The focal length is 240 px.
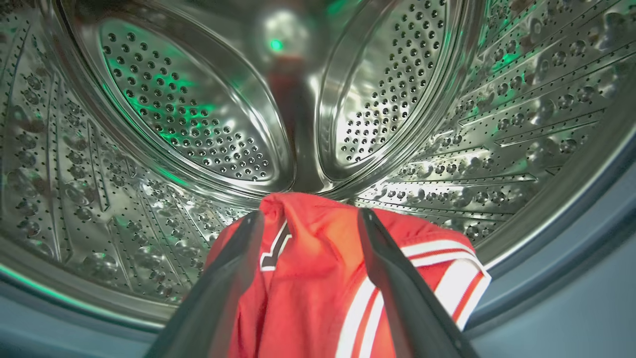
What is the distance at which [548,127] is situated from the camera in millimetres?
233

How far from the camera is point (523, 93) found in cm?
25.8

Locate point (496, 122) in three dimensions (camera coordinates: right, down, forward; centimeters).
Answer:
(21.6, -5.8, 28.5)

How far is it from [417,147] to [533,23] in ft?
0.628

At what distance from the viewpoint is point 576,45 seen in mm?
205

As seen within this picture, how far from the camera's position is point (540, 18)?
9.03 inches

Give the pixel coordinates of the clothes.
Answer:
[308,278]

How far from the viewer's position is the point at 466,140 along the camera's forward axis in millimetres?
313

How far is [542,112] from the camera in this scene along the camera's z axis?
0.240 metres

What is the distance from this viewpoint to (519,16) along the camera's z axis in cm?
24.9

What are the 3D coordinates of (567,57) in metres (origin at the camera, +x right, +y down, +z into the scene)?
(0.237, -0.107, 0.214)

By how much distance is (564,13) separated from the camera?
209mm
